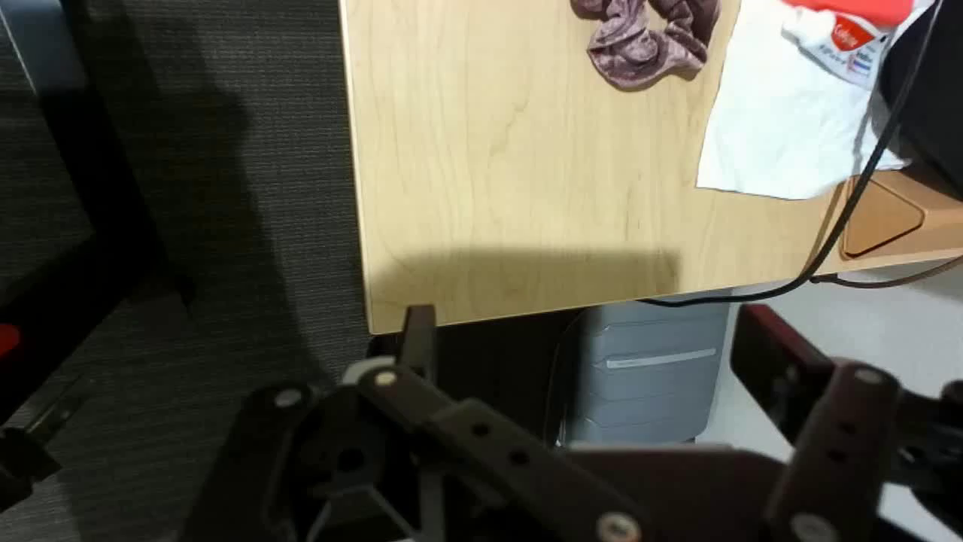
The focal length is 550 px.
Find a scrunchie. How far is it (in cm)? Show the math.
Position in the image: (633, 51)
Endpoints: (588, 44), (707, 44)
Size in pixels = 707 - 588 = 119 px
True size ~ 7.6 cm
Depth = focal length * true size / size in pixels = 550 * 7.6 / 119 = 35.1 cm
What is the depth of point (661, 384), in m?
1.104
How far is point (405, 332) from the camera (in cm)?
13.7
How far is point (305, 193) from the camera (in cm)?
105.7
